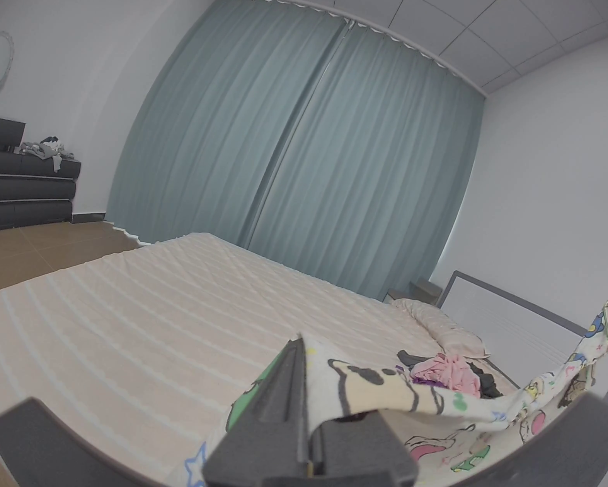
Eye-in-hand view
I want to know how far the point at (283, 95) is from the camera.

1.46 m

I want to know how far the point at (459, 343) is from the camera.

0.88 m

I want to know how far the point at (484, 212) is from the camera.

1.34 m

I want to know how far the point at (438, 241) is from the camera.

1.74 m

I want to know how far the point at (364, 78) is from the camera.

1.45 m

